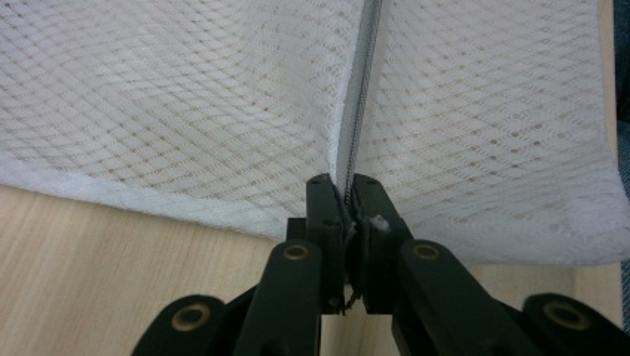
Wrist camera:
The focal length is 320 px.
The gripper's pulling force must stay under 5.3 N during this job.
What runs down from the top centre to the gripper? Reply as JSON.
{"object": "zipper"}
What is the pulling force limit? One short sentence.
The pulling force limit is 5.3 N.
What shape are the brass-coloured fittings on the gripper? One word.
Round
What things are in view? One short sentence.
A white mesh fabric with a grey zipper, a black gripper, a pale wooden surface and some blue fabric at the right edge.
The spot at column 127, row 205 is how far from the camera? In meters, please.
0.131 metres.
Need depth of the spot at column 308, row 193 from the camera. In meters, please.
0.090 metres.
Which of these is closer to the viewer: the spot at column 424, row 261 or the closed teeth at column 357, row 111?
The spot at column 424, row 261.
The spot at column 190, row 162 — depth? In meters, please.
0.135 metres.
